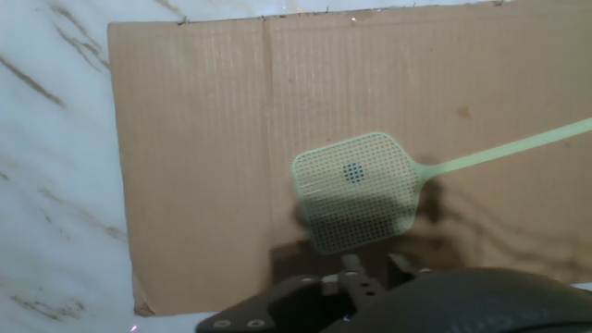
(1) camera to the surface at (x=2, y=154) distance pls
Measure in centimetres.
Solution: 41.3
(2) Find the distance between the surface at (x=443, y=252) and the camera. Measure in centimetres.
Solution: 43.3
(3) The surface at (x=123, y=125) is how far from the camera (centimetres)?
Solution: 41.0
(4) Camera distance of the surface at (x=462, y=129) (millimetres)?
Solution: 419
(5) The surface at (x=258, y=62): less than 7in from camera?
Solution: No
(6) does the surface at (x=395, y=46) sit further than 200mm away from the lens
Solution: Yes
